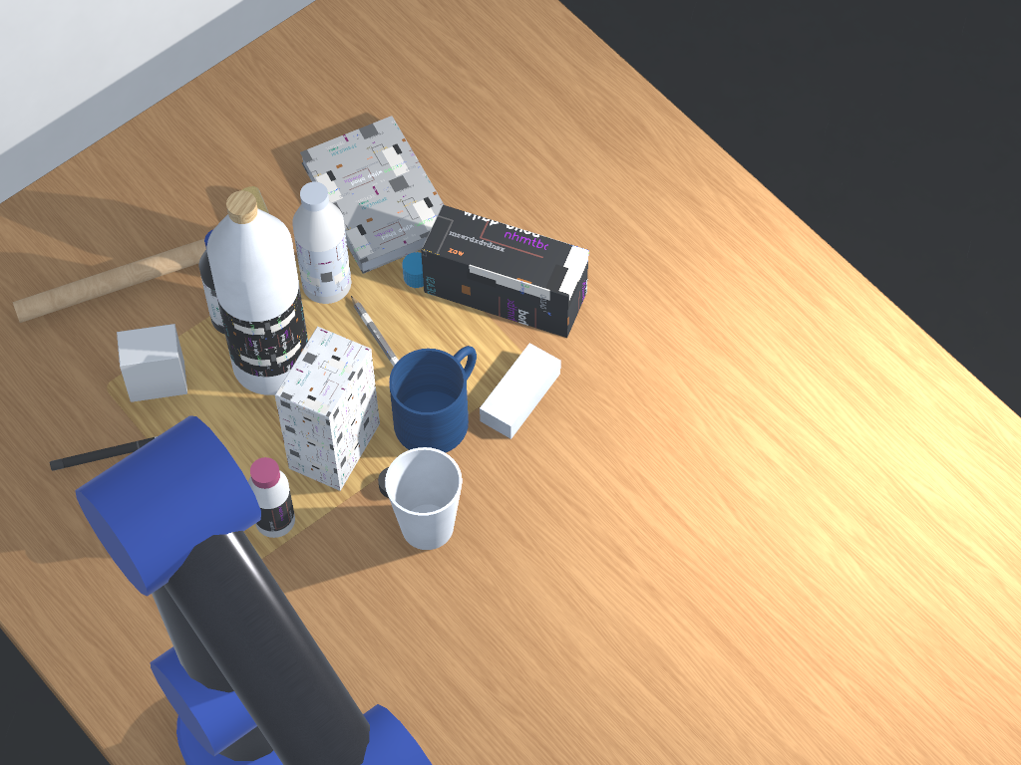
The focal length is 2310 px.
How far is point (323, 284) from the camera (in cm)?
258.3
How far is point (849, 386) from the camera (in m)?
2.559
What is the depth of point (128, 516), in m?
1.912
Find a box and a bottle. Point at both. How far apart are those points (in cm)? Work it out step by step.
Box: pixel (152, 363), depth ~ 249.2 cm
Bottle: pixel (321, 246), depth ~ 251.7 cm
Difference in the image plane ~ 22.1 cm
Depth difference = 251.7 - 249.2 = 2.5 cm
Total distance = sqrt(difference in the image plane**2 + depth difference**2) = sqrt(22.1**2 + 2.5**2) = 22.2 cm
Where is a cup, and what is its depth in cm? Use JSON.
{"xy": [425, 495], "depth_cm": 247.1}
